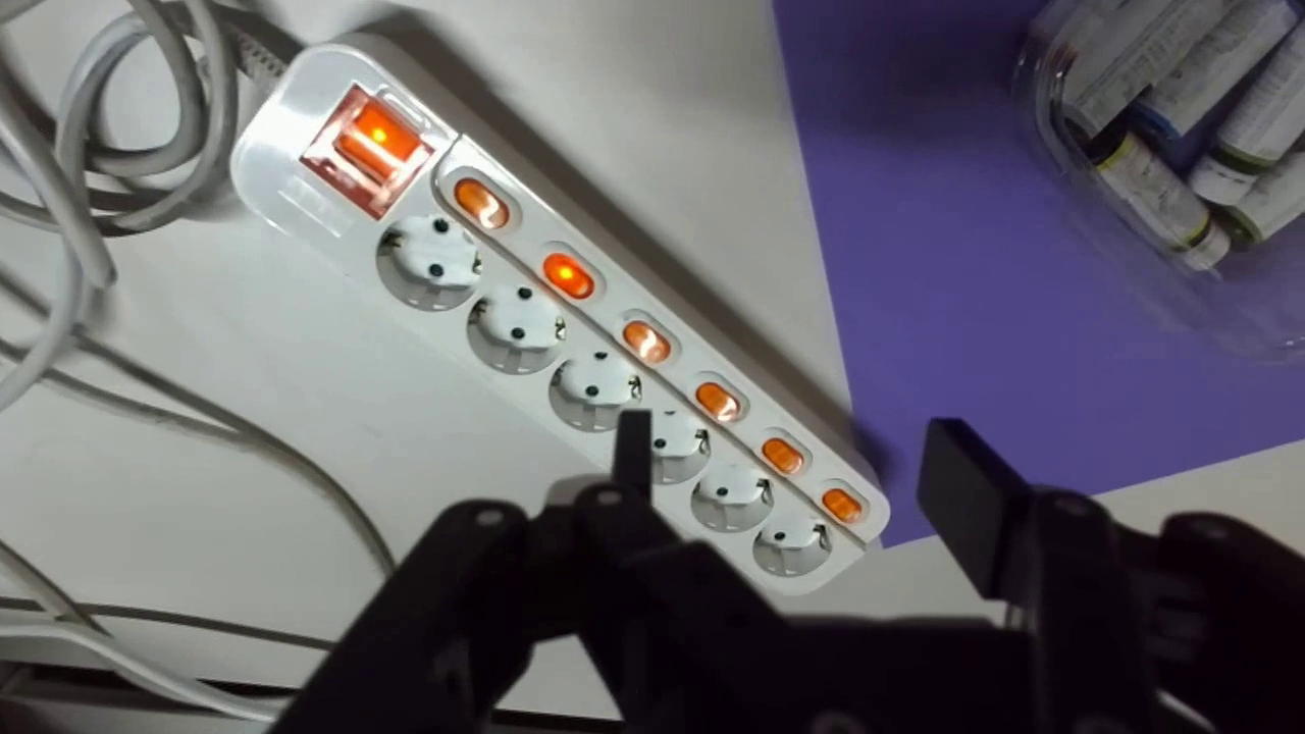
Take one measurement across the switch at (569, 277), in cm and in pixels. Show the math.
Actual span ≈ 2.2 cm
Edge pixels: (547, 255), (588, 296)
Span in the image = √((588 − 547)² + (296 − 255)²) = 58 px
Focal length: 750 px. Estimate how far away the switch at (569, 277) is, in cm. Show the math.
Depth = focal length × actual span ÷ span in the image = 750 × 2.2 ÷ 58 = 28.4 cm
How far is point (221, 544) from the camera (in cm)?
39.2
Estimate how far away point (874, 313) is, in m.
0.346
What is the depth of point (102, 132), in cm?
29.2
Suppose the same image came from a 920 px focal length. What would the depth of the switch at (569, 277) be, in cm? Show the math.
Depth = focal length × actual span ÷ span in the image = 920 × 2.2 ÷ 58 = 34.9 cm
